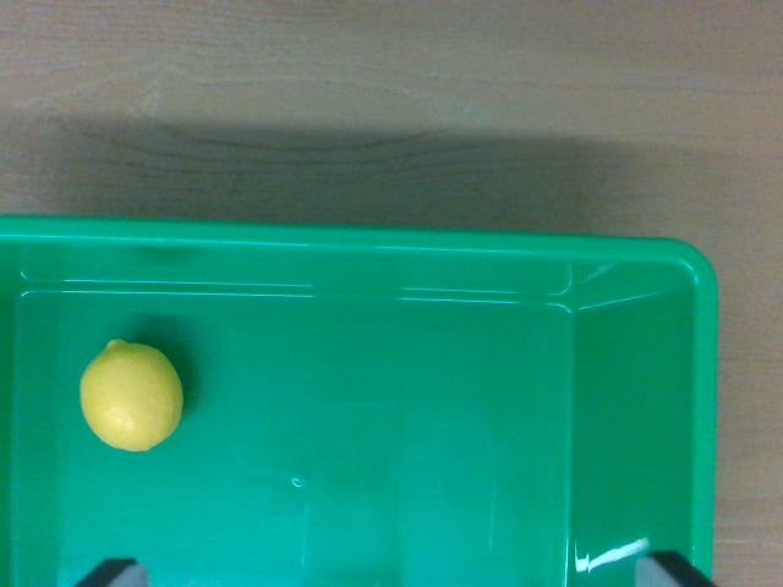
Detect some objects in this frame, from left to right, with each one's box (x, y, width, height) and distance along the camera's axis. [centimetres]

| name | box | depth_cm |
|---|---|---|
| green plastic tray | [0, 218, 717, 369] | 46.8 |
| yellow lemon | [81, 340, 103, 111] | 40.8 |

